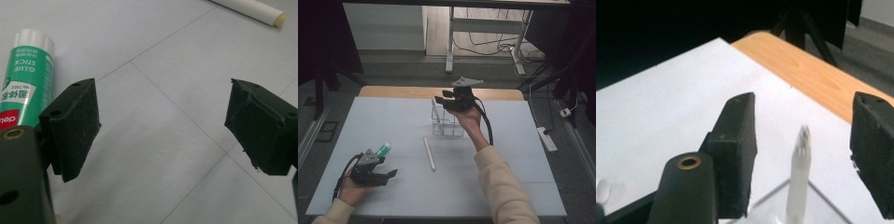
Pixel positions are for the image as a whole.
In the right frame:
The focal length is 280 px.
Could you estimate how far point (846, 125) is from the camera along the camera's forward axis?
0.327 metres

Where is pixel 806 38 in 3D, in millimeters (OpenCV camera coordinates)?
(370, -443, 1655)

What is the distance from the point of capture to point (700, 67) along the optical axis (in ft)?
1.494

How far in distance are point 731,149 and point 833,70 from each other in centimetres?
39.8

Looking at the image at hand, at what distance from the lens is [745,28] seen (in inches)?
47.53

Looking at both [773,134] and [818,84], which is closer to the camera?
[773,134]

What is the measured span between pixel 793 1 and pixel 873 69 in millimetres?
528

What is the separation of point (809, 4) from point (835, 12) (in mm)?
149

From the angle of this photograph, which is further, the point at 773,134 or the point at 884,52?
the point at 884,52

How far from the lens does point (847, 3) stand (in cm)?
118.5

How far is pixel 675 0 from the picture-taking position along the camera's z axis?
927 millimetres

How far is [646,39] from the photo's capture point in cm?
91.4

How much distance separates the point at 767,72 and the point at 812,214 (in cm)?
22.9

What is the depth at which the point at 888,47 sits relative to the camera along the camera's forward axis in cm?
147.2

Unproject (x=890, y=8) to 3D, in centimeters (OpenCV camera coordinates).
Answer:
(79.6, -56.6, 143.7)

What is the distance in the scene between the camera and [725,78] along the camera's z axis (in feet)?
1.394

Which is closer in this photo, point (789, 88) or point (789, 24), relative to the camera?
point (789, 88)
